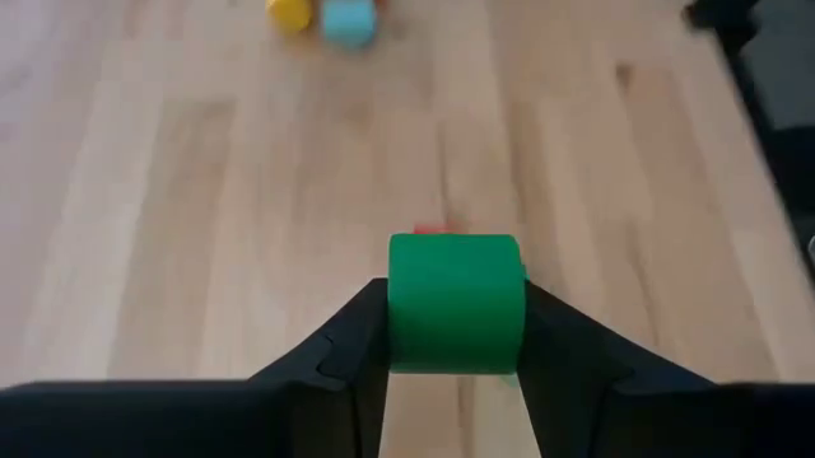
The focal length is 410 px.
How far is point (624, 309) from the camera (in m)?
0.244
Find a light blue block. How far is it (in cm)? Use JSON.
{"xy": [340, 24], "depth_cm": 29.1}
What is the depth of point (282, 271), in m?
0.240
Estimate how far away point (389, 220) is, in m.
0.256
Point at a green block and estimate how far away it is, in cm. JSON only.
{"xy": [456, 303], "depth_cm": 9.0}
